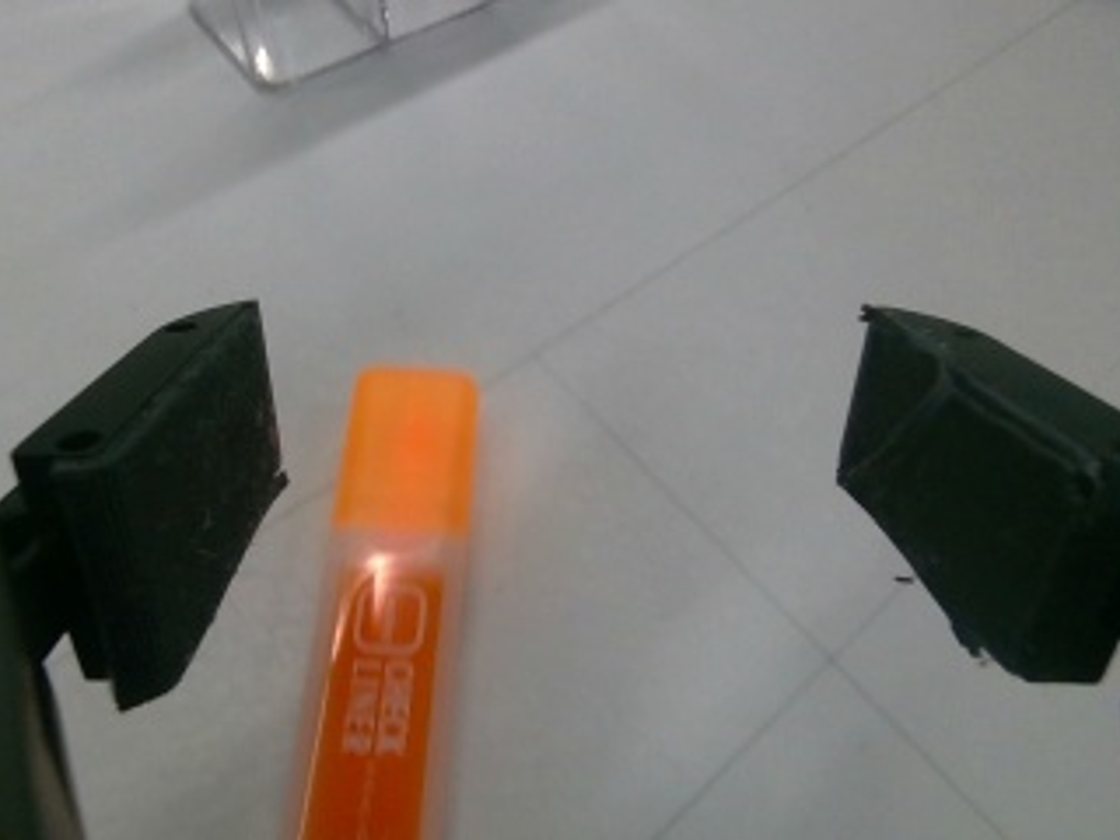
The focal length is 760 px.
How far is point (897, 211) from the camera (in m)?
0.21
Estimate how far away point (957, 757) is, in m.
0.14
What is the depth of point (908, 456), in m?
0.09
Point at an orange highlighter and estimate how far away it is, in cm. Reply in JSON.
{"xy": [372, 740], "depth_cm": 12.2}
